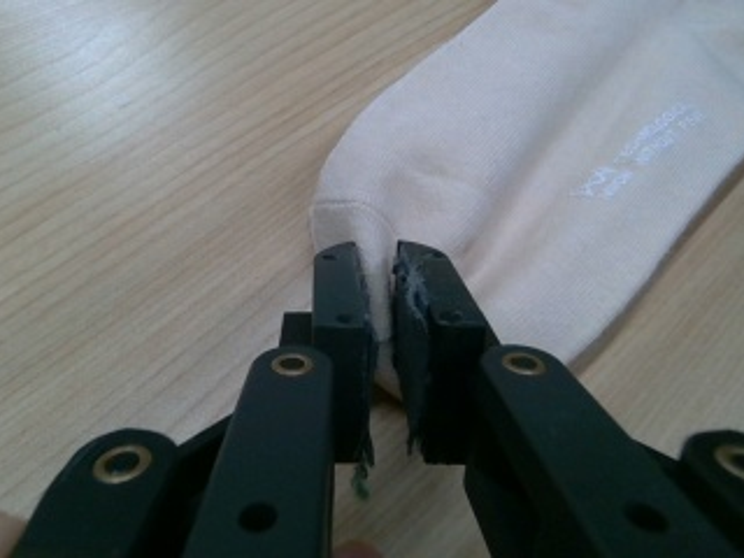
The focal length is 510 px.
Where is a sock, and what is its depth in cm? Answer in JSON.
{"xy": [540, 156], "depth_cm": 12.0}
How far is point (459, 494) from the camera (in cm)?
9.7
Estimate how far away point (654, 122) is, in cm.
13.0
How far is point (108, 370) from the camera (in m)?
0.109
